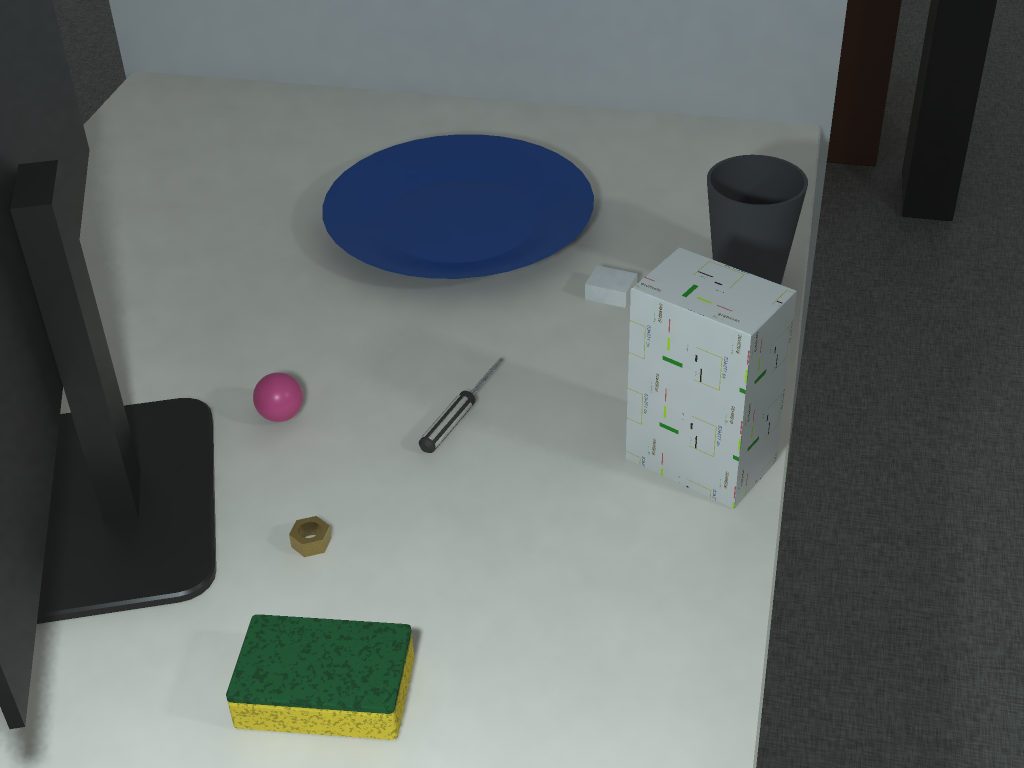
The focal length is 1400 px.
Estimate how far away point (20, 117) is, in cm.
93.0
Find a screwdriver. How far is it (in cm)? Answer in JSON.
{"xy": [451, 416], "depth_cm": 110.0}
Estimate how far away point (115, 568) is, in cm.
98.8
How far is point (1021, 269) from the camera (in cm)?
233.6
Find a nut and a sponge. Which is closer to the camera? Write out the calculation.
Nut: at (309, 529), depth ≈ 101.8 cm
Sponge: at (322, 677), depth ≈ 87.8 cm
Compare the depths: 87.8 < 101.8
Closer to the camera: sponge
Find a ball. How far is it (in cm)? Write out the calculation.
Location: (278, 397)
Endpoints: (253, 397), (302, 397)
Apparent size = 302 − 253 = 49 px
Physical size ≈ 3.8 cm
Depth = focal length × physical size / apparent size = 1400 × 3.8 / 49 = 108.6 cm
